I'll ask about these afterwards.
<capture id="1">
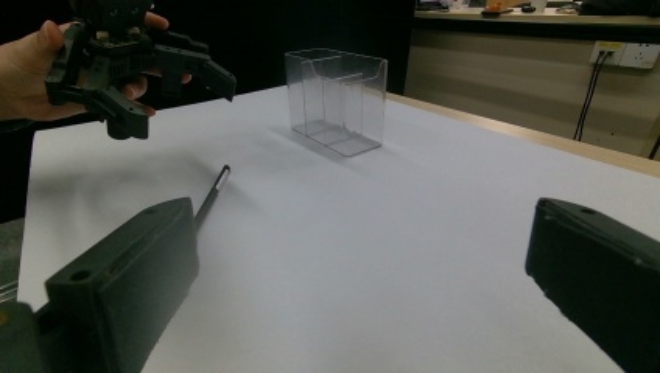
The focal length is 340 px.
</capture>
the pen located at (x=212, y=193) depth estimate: 0.318 metres
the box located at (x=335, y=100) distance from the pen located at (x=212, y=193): 0.159 metres
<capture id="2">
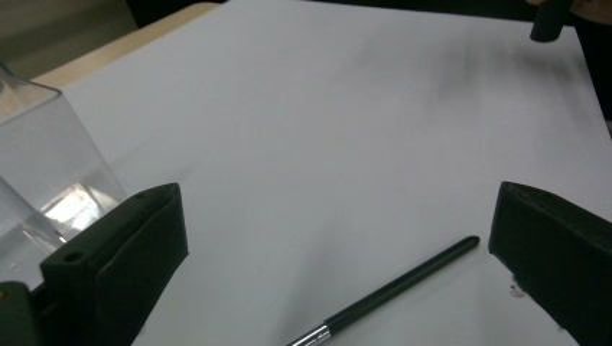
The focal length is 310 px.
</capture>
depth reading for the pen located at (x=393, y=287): 0.164 metres
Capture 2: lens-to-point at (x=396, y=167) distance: 0.235 metres
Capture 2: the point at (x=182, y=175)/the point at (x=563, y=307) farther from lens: the point at (x=182, y=175)
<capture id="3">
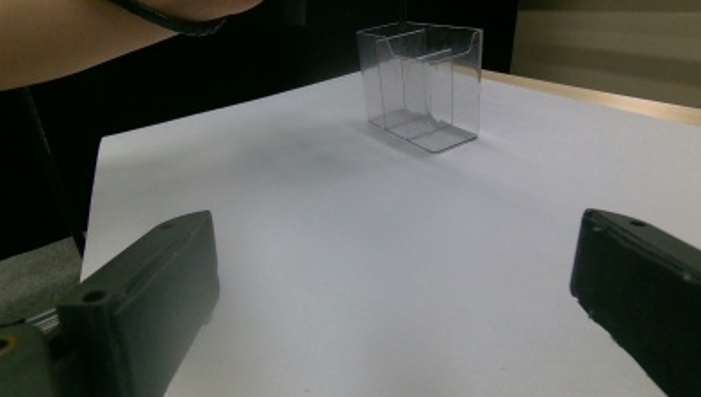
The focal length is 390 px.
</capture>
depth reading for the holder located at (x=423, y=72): 0.324 metres
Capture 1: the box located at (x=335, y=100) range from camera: 0.362 metres
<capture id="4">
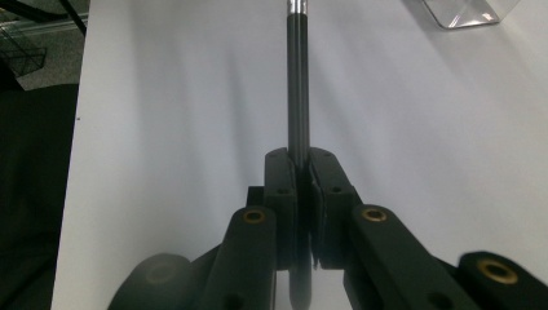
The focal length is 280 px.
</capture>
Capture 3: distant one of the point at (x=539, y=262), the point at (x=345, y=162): the point at (x=345, y=162)
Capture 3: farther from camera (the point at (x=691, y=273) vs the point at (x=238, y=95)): the point at (x=238, y=95)
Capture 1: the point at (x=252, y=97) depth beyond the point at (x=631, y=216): 0.360 metres
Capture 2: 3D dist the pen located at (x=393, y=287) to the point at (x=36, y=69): 1.675 metres
